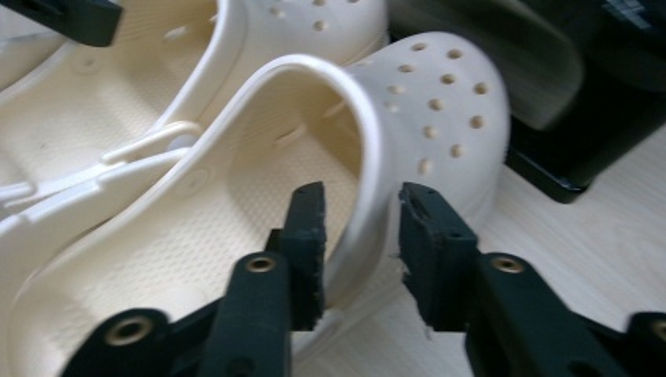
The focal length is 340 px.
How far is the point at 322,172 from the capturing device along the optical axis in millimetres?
178

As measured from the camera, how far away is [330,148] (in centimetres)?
17.9

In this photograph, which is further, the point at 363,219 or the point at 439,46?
the point at 439,46

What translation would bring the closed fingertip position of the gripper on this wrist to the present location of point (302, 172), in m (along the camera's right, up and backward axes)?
(-0.024, 0.015, -0.064)

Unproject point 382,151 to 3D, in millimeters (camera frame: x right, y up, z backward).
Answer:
(14, 10, -96)

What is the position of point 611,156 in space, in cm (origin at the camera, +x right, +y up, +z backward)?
(15.0, 1.7, -18.1)

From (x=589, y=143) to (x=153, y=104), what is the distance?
0.255m

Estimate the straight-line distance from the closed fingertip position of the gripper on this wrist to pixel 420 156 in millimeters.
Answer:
47

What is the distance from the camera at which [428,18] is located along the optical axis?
0.306m

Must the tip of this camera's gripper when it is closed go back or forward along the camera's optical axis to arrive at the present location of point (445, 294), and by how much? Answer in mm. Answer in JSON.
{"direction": "back", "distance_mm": 40}

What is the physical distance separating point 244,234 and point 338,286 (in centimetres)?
7.9

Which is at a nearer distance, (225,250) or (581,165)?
(225,250)

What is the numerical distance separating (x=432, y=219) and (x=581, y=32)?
0.128 m

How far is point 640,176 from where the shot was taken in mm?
231

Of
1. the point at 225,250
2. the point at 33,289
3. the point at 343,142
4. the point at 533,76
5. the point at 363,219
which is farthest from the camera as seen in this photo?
the point at 533,76

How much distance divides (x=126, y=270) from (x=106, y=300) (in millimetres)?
13

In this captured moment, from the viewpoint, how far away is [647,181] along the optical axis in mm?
229

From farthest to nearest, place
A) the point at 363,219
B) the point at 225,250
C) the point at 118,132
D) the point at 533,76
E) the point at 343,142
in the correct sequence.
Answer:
1. the point at 533,76
2. the point at 118,132
3. the point at 343,142
4. the point at 225,250
5. the point at 363,219

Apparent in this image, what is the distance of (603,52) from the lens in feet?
0.466

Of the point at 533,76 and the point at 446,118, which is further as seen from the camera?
the point at 533,76

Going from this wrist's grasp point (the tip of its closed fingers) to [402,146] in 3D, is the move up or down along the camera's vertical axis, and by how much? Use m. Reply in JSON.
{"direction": "up", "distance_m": 0.024}

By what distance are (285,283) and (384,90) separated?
120 mm

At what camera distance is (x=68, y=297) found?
0.126m

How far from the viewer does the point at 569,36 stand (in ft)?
0.488

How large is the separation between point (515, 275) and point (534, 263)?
0.493 feet

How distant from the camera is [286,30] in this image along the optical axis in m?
0.177

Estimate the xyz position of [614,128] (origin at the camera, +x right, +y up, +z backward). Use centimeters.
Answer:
(14.4, 3.1, -17.3)
